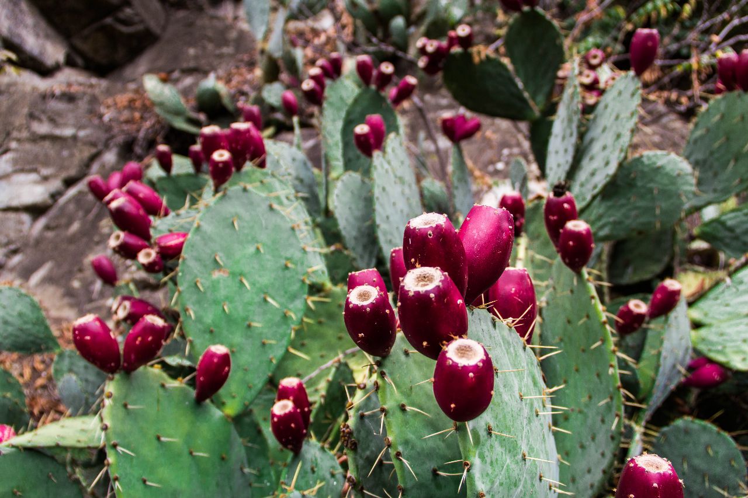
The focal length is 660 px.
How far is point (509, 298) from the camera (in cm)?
46.5
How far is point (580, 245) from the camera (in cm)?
56.5
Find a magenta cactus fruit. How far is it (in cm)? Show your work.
Position in the image: (486, 247)
Endpoints: (471, 302), (492, 207)
Size in the image = √((492 - 471)² + (302 - 207)²) = 97 px
Real size ≈ 6.0 cm
Depth = focal length × real size / size in the image = 660 × 6.0 / 97 = 40.8 cm
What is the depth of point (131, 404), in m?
0.591
